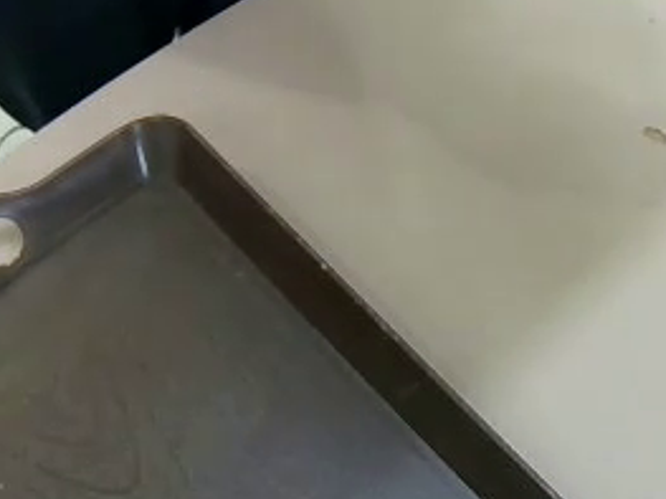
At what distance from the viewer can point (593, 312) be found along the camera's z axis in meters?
0.450

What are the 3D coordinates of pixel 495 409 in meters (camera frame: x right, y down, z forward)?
(0.076, 0.075, 0.424)

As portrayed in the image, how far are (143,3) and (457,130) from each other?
0.324 meters

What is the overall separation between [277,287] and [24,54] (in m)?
0.387

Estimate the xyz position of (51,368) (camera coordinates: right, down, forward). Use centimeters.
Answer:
(-14.0, 5.4, 43.7)

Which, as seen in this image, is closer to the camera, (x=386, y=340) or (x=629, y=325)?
(x=386, y=340)

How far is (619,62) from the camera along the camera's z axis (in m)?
0.539

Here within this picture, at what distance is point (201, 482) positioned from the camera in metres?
0.405

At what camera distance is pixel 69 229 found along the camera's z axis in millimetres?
475

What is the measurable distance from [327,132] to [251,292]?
0.108 m

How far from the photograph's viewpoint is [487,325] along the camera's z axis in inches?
17.59

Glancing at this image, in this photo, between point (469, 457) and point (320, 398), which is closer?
point (469, 457)

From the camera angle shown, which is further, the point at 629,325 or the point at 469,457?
the point at 629,325

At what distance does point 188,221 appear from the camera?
18.77 inches

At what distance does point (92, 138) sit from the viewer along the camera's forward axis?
1.679 ft

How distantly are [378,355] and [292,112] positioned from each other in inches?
6.52

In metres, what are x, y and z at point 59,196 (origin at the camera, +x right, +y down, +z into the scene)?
(-0.144, -0.031, 0.469)

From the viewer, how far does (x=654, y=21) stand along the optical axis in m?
0.559

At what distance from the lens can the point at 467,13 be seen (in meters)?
0.559

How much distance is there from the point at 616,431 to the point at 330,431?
0.449ft

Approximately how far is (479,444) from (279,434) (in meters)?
0.093
